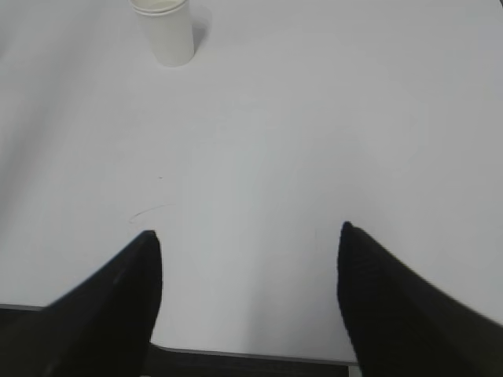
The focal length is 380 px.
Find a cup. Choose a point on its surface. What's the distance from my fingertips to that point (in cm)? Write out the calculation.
Where the fingertips would meet: pixel (249, 254), depth ≈ 12.1 cm
Cup: pixel (165, 19), depth ≈ 44.7 cm
Ahead = object depth - fingertip depth = 44.7 - 12.1 = 32.6 cm
Right of the fingertips ≈ -10.0 cm
Down from the fingertips ≈ -20.4 cm
Distance = √(ahead² + right² + down²) = √(32.6² + (-10.0)² + (-20.4)²) = 39.7 cm
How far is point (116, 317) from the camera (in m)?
0.083
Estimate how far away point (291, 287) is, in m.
0.349
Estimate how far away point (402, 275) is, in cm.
9.0
